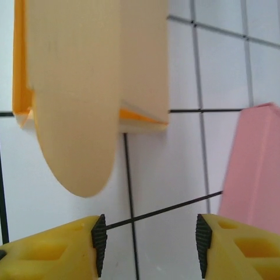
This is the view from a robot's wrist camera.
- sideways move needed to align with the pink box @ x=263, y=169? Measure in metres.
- It's 0.129 m to the right.
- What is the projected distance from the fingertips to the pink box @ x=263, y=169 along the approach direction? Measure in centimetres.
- Close to 14.9 cm.
